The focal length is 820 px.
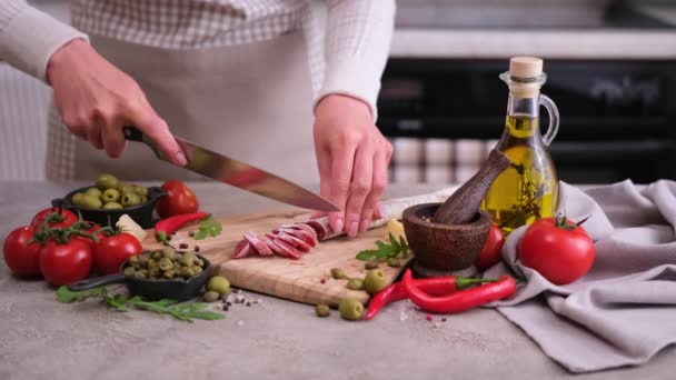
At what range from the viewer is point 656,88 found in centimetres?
288

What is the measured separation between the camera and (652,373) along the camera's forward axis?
0.99 meters

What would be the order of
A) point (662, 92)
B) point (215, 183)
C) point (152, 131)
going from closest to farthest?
point (152, 131) → point (215, 183) → point (662, 92)

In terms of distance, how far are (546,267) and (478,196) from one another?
0.14 m

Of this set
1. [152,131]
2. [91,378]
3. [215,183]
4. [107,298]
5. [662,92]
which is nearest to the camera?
[91,378]

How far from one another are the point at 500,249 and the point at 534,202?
0.10m

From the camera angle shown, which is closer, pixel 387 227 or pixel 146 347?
pixel 146 347

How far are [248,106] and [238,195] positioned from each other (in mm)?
275

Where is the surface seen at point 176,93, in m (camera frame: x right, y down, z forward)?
(-0.38, -0.22, 1.91)

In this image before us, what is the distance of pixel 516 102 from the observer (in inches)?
49.8

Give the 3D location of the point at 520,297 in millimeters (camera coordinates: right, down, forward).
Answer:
(259, 152, 1165)

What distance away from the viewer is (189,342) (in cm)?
107

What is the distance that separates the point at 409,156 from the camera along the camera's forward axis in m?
2.13

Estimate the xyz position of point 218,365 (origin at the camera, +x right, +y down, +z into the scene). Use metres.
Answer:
(-0.15, 0.22, 1.02)

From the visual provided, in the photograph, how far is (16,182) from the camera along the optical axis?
185 centimetres

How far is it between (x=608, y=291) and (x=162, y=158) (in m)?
0.76

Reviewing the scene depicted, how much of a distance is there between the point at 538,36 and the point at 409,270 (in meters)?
1.83

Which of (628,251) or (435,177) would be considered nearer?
(628,251)

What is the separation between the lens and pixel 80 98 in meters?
1.43

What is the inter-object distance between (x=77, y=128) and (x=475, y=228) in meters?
0.73

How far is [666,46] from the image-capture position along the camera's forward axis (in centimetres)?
282

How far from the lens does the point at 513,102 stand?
1268 mm

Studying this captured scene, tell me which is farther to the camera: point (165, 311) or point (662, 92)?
point (662, 92)
